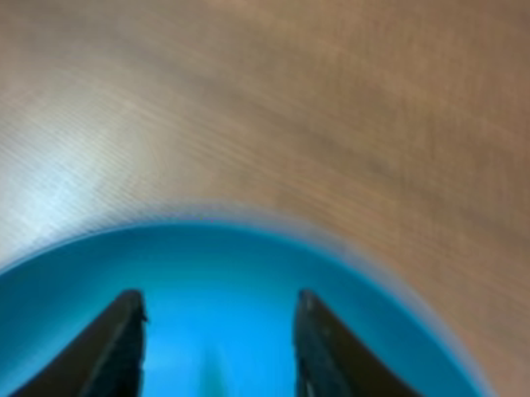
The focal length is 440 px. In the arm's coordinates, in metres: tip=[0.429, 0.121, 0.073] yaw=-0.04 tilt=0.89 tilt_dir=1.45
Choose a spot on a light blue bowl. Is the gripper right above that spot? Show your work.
Light blue bowl: pixel (219, 270)
Going straight down, the gripper lands at: (198, 331)
Gap right in the picture ~ 0.007 m
Gap up in the picture ~ 0.022 m
Picture right, in the arm's axes = (cos(yaw), sin(yaw)) = (cos(-0.04), sin(-0.04)) = (0.999, -0.040)
Picture up, in the arm's axes = (-sin(yaw), cos(yaw)) = (0.040, 0.999)
Move = gap right * picture right + gap up * picture up = 0.007 * (0.999, -0.040) + 0.022 * (0.040, 0.999) = (0.008, 0.022) m
Goal = tip + move = (0.429, 0.121) + (0.008, 0.022) = (0.437, 0.143) m
Length of the move = sqrt(0.008**2 + 0.022**2) = 0.023 m
Lined up (within 0.02 m)? 0.023 >= 0.02, so no
